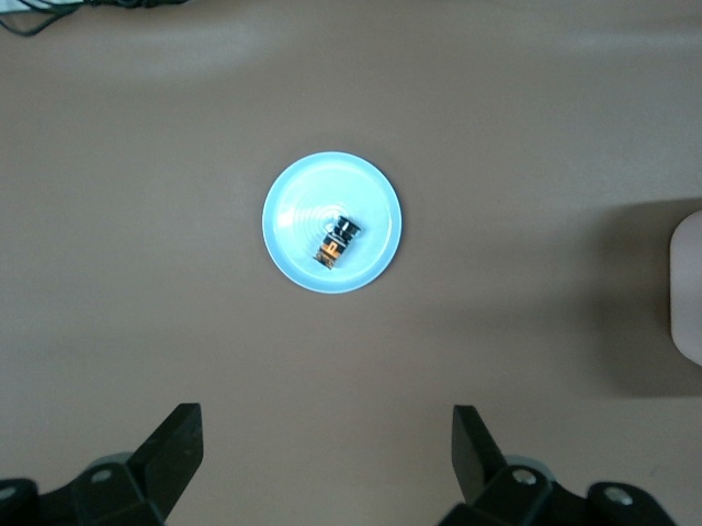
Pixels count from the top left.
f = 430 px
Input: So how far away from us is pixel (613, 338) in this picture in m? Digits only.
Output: 0.560
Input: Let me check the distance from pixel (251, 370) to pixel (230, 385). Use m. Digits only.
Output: 0.039
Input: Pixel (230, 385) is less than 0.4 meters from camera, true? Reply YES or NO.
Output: NO.
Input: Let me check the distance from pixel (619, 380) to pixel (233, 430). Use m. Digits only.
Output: 0.542
